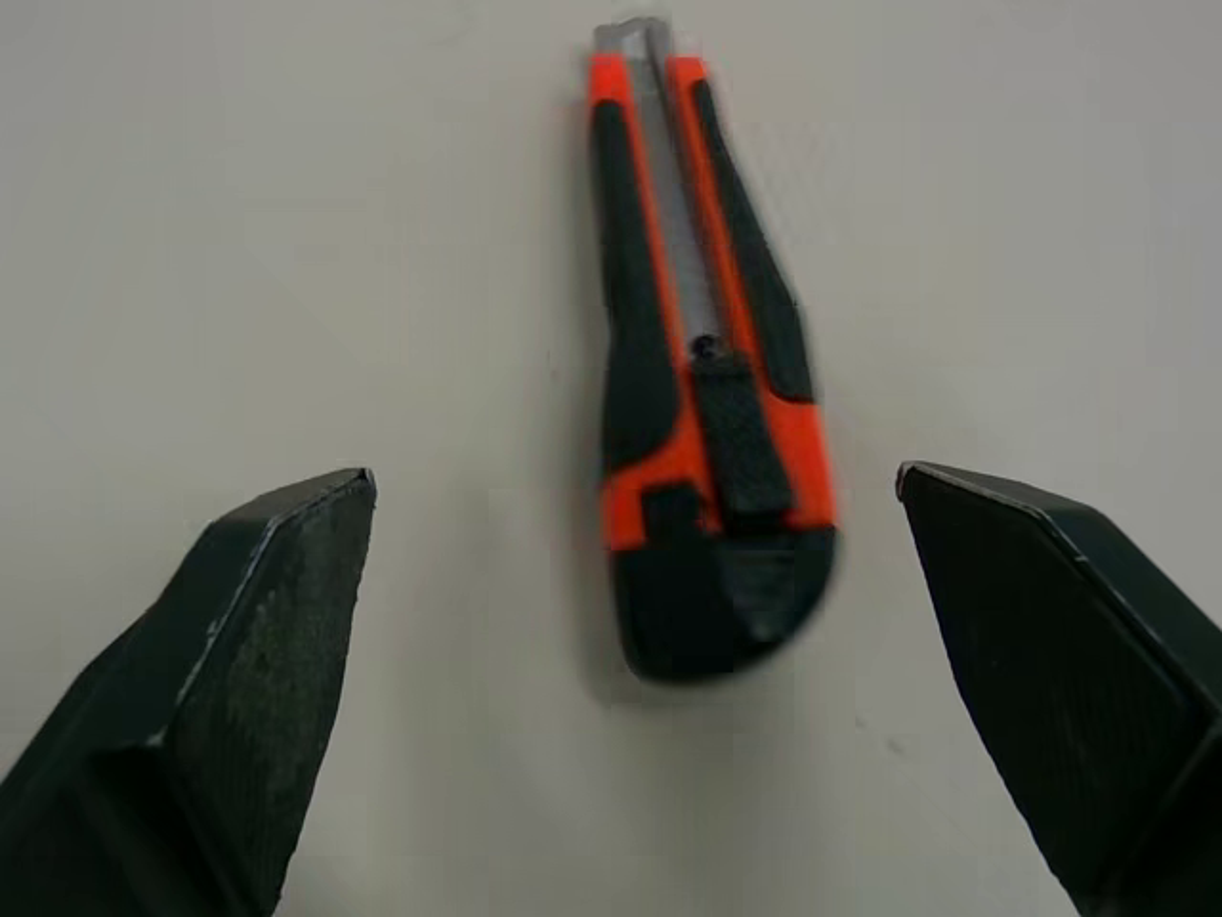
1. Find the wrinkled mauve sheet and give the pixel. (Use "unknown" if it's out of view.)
unknown
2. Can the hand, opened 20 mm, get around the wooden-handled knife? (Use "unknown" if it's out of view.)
unknown
